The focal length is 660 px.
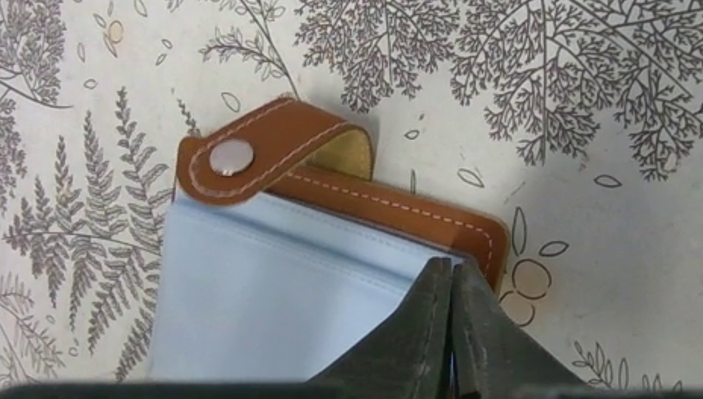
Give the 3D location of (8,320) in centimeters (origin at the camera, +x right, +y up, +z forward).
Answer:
(-13.1, -4.7, 27.7)

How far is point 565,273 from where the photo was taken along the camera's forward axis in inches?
5.57

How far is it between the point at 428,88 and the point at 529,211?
0.040 meters

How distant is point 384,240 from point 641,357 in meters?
0.065

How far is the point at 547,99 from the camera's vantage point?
0.142 m

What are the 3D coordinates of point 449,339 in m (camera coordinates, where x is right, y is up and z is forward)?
(0.015, -0.021, 0.098)

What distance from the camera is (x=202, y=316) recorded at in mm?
196

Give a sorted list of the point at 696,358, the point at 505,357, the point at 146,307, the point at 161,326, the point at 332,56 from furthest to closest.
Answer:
the point at 146,307 > the point at 161,326 > the point at 332,56 > the point at 696,358 > the point at 505,357

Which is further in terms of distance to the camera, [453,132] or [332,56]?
[332,56]

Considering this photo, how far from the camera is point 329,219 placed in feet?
0.555

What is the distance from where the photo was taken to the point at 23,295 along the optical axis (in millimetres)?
269

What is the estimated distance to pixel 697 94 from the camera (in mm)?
123

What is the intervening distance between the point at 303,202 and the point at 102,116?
3.89 inches

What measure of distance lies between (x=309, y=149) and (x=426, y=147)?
0.093ft

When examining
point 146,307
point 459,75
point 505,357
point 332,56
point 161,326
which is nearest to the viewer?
point 505,357

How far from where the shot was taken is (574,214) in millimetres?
140

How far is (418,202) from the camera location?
161mm

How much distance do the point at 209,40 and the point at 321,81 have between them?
0.045 m

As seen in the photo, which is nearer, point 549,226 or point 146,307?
point 549,226

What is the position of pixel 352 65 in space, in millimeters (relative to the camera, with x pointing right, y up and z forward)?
(1, 35, 174)

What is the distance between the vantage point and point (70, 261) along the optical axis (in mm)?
251

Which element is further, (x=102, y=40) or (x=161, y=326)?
(x=102, y=40)
